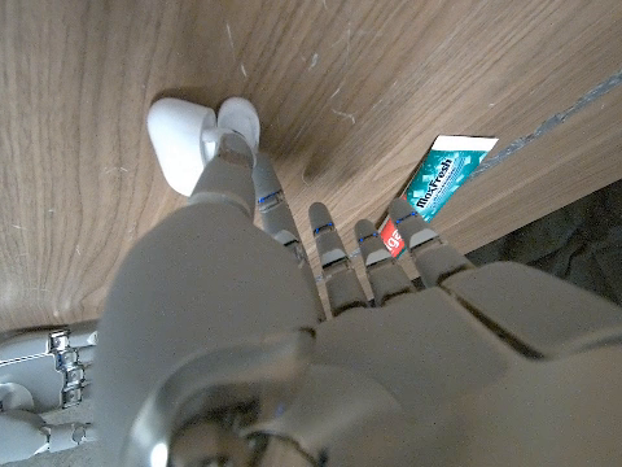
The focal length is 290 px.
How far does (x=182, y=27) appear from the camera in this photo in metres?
0.118

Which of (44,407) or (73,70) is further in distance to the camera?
(44,407)

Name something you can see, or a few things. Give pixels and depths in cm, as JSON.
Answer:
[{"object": "tube", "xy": [437, 188], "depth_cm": 26.1}, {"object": "case", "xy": [183, 136], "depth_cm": 13.3}]

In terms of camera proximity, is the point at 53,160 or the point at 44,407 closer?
the point at 53,160

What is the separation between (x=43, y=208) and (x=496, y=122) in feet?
1.069

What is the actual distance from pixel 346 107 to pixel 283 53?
5.2 centimetres

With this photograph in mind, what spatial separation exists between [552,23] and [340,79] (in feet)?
0.394

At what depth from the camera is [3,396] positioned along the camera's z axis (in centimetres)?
30.9

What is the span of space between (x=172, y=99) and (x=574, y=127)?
1.066 feet

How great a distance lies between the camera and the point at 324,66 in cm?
15.1

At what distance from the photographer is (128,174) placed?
0.570 feet

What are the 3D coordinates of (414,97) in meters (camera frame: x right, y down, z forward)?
(0.063, -0.077, 0.186)

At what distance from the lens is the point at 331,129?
0.621 ft

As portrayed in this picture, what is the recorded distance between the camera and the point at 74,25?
107mm

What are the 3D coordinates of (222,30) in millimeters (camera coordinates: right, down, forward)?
(-38, -80, 123)

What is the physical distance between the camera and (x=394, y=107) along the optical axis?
0.188 meters

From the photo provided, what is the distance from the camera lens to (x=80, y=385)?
35.4 cm

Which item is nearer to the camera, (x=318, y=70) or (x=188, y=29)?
(x=188, y=29)
